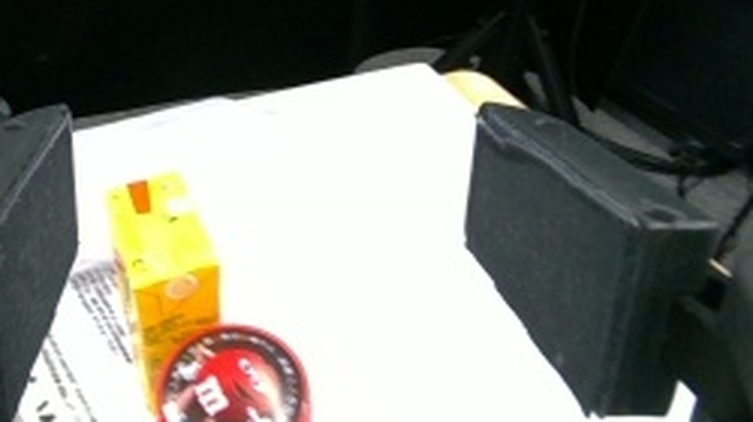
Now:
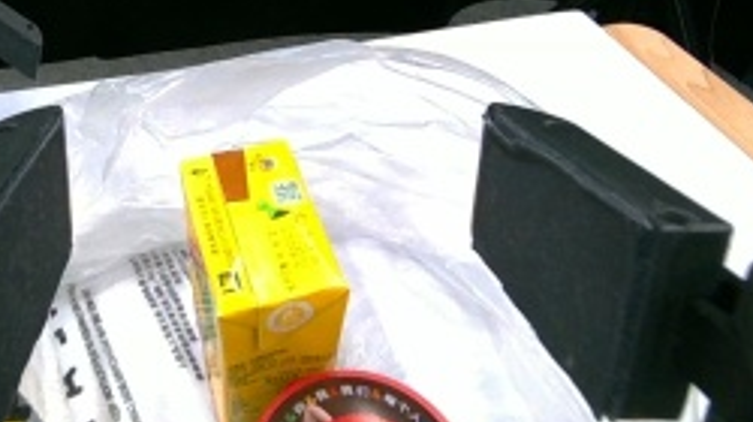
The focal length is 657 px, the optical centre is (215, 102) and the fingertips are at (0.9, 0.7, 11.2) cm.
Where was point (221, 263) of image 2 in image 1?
[134, 254]
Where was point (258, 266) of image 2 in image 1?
[159, 254]
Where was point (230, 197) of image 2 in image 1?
[139, 211]
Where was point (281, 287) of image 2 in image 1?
[175, 267]
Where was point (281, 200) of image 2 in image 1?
[175, 210]
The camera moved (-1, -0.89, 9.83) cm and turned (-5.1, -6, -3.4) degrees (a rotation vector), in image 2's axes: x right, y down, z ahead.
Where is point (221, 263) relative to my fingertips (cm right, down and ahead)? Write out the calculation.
In image 1: (134, 254)
Lens distortion: small
Corrected for the turn = (134, 254) rotated by (5.1, 6, 3.4) degrees = (197, 190)
Shift in y = 190 − 263 = -73 px
Pixels from centre = 190 − 102 = 88 px
Depth = (focal length × move down − pixels from centre × move ahead) ÷ shift = (657 × (-0.89) − 88 × 9.83) ÷ (-73) = (-584.73 − 865.04) ÷ (-73) = -1449.77 ÷ (-73) = 19.9 cm
Right of the camera = (x − centre x) × depth ÷ focal length = (221 − 215) × 19.9 ÷ 657 = 0.2 cm
Down from the camera = (y − centre y) × depth ÷ focal length = (263 − 102) × 19.9 ÷ 657 = 4.9 cm
From the fingertips = (right, down, depth) − fingertips = (0.2, 4.9, 19.9) − (0.9, 0.7, 11.2) = (-0.7, 4.2, 8.7) cm
Would closing now pinch that exact spot? no
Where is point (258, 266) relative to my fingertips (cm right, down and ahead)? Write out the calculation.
In image 1: (159, 254)
Lens distortion: small
Corrected for the turn = (159, 254) rotated by (5.1, 6, 3.4) degrees = (221, 192)
Shift in y = 192 − 266 = -74 px
Pixels from centre = 192 − 102 = 90 px
Depth = (focal length × move down − pixels from centre × move ahead) ÷ shift = (657 × (-0.89) − 90 × 9.83) ÷ (-74) = (-584.73 − 884.7) ÷ (-74) = -1469.43 ÷ (-74) = 19.9 cm
Right of the camera = (x − centre x) × depth ÷ focal length = (258 − 215) × 19.9 ÷ 657 = 1.3 cm
Down from the camera = (y − centre y) × depth ÷ focal length = (266 − 102) × 19.9 ÷ 657 = 5.0 cm
From the fingertips = (right, down, depth) − fingertips = (1.3, 5.0, 19.9) − (0.9, 0.7, 11.2) = (0.4, 4.3, 8.7) cm
Would closing now pinch that exact spot? no
